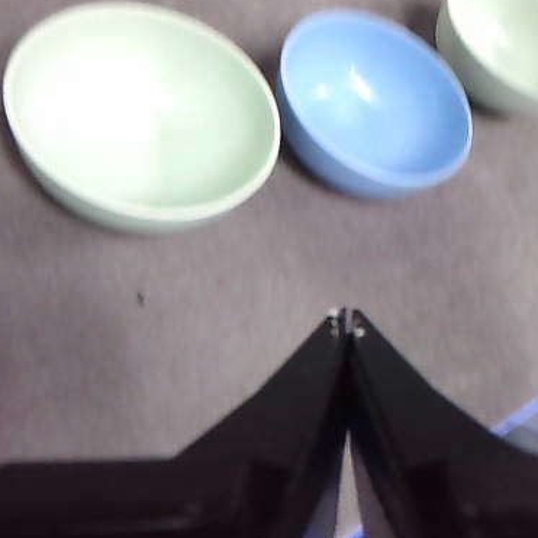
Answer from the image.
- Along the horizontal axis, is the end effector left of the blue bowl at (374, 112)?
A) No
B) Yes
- B
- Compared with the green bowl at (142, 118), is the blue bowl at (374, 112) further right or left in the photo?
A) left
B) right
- B
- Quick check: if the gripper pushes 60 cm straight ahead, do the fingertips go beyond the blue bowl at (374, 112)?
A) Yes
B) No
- A
